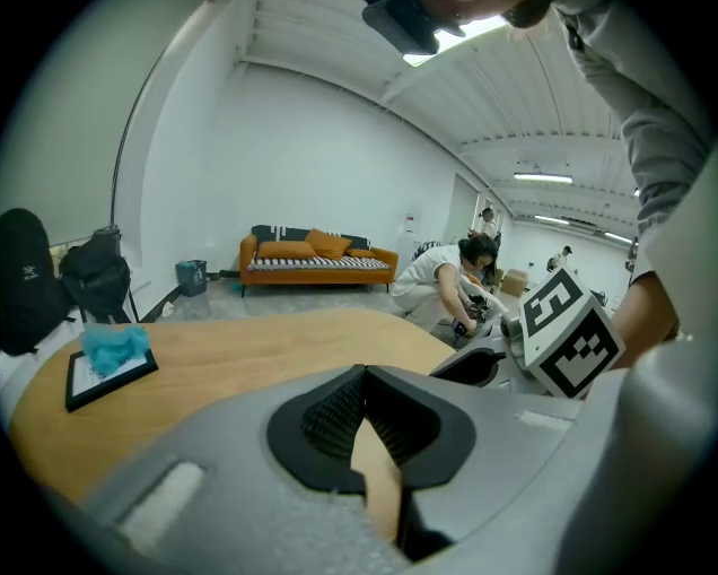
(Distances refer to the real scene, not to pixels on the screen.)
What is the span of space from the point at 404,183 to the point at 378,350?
2.895 metres

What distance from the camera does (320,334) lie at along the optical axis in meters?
0.411

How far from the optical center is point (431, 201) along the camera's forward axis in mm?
2882

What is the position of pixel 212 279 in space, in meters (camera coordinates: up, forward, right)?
(0.083, 1.651, -1.713)

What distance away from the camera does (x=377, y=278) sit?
206.2 cm

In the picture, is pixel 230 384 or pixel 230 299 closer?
pixel 230 384

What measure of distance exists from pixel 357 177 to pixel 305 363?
8.148 feet

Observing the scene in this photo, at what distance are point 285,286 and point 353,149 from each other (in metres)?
2.042

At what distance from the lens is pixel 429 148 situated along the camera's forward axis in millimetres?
2456

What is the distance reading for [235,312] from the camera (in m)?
1.225

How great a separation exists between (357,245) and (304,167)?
1.270 meters

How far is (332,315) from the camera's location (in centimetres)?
51.7

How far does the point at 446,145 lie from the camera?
2456 millimetres

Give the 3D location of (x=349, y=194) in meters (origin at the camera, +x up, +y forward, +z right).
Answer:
(1.284, 2.184, -0.136)

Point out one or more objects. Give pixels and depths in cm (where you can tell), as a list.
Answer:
- person (449, 280)
- blue cloth (110, 365)
- orange sofa (316, 256): 177.2 cm

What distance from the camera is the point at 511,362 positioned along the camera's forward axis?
0.122 meters

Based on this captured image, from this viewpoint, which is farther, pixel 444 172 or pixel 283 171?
pixel 444 172
